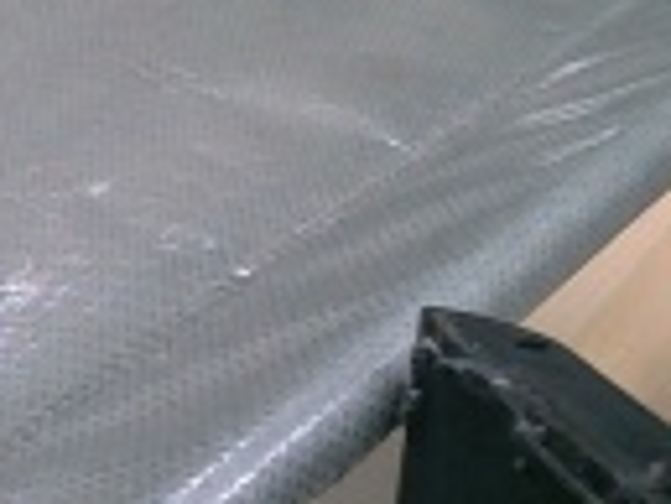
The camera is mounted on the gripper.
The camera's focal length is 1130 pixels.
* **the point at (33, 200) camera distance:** 18.6 cm.
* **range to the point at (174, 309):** 16.5 cm.
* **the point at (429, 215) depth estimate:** 16.6 cm.
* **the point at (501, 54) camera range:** 23.7 cm.
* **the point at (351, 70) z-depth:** 23.0 cm.
